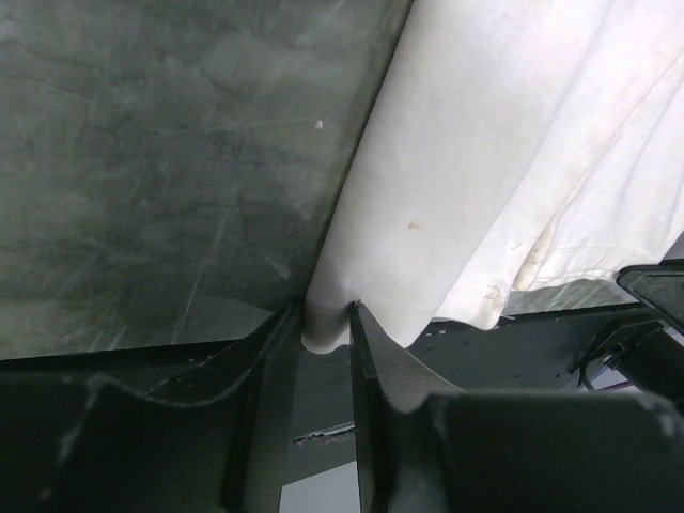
> Give me the range from the camera to point [176, 192].
10.1 cm
> Which of these is closer to the viewer: point [28, 153] or point [464, 237]?
point [28, 153]
> Find the distance between point [136, 219] and the camera.
10.0 cm
> Depth of point [89, 324] from the viewer?
11.4 cm
> I need to know: is point [478, 470] over 1 cm from the camera? Answer yes or no.
yes
> Report the point-to-point distance between point [89, 324] and point [176, 192].
4.7 cm
> What's the z-distance of point [270, 89] from the camera?
9.5 cm
> How far is point [270, 89] located from point [478, 470]?
8.9 cm
